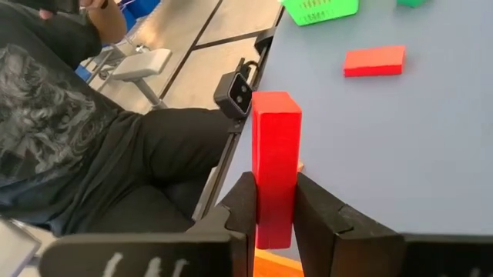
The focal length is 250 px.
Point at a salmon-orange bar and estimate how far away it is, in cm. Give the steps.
Pixel: (373, 61)
Edges: (373, 49), (375, 75)
Span in the image = sqrt((375 - 373)^2 + (75 - 49)^2) = 26 px
True span ≈ 3.0 cm
Depth = focal length * true span / span in the image = 250 * 3.0 / 26 = 28.8 cm
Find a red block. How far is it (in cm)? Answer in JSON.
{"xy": [276, 133], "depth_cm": 8.2}
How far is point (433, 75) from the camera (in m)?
0.24
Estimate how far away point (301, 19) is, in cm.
37.4
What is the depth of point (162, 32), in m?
3.05
